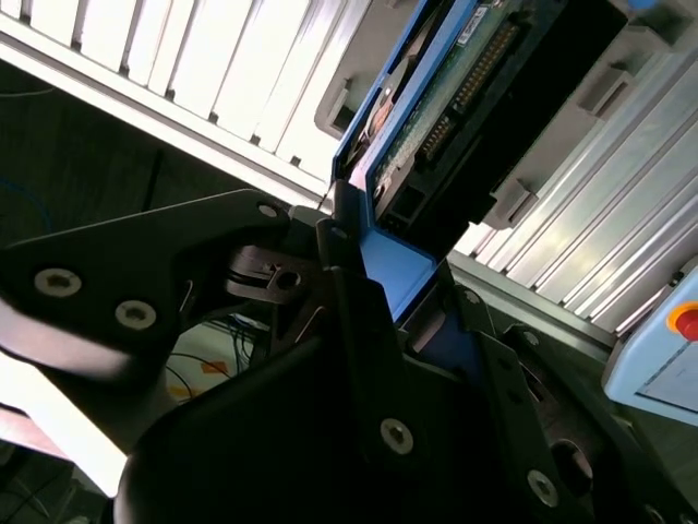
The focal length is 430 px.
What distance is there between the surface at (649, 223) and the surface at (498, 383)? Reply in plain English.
I get 41.6 centimetres.
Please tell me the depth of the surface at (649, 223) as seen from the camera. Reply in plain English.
The camera is 40.9 centimetres from the surface at (649, 223).
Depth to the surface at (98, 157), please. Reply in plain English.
About 123.7 centimetres.
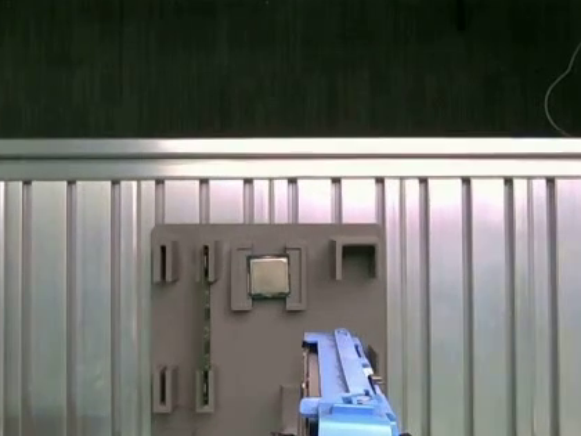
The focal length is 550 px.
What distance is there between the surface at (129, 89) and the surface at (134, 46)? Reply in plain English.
I get 10.5 centimetres.
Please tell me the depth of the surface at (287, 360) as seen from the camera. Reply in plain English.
The camera is 48.0 centimetres from the surface at (287, 360).
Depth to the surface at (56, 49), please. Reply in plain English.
About 133.1 centimetres.
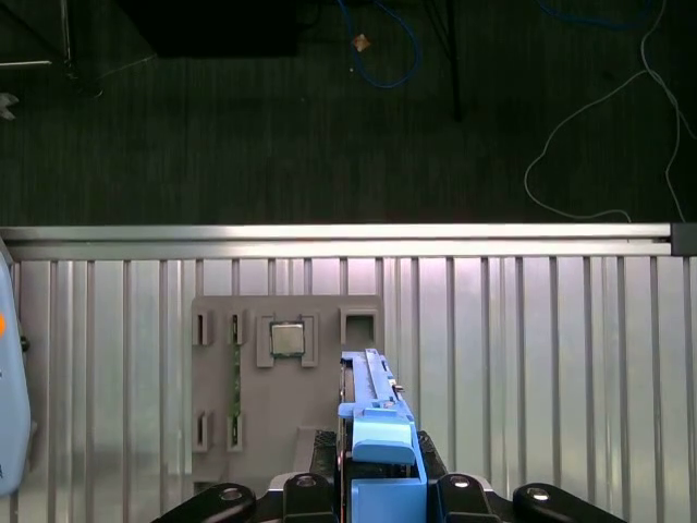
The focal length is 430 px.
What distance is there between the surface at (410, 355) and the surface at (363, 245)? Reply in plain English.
I get 13.3 centimetres.
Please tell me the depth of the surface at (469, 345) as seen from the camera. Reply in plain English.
The camera is 48.2 centimetres from the surface at (469, 345).
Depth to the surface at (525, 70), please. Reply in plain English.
About 133.0 centimetres.
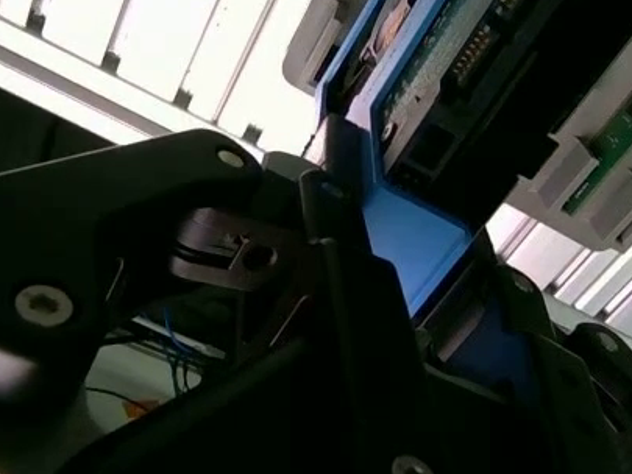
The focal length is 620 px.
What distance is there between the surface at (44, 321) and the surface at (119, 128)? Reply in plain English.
I get 28.3 centimetres.
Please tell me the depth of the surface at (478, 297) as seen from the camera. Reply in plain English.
The camera is 12.2 centimetres from the surface at (478, 297).
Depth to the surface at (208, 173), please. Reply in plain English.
About 10.5 centimetres.
